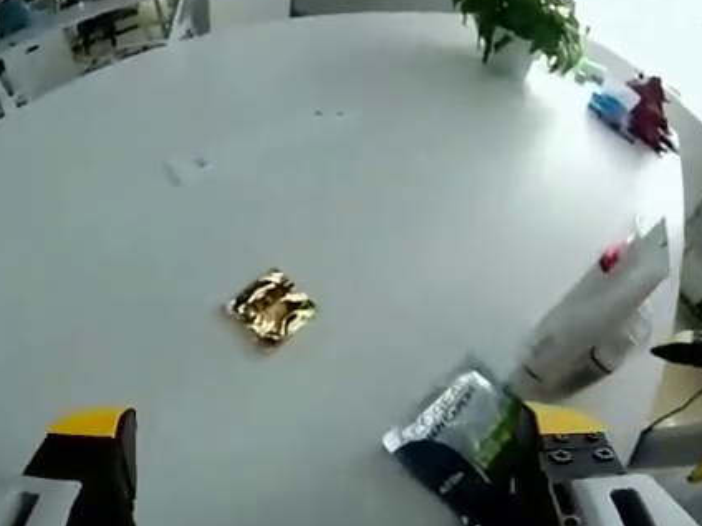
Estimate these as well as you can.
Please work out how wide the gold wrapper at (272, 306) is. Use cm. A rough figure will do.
approx. 6 centimeters
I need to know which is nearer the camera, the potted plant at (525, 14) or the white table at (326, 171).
the white table
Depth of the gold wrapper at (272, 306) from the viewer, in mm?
approx. 303 millimeters
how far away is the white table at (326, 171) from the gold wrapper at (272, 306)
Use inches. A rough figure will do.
approx. 8 inches
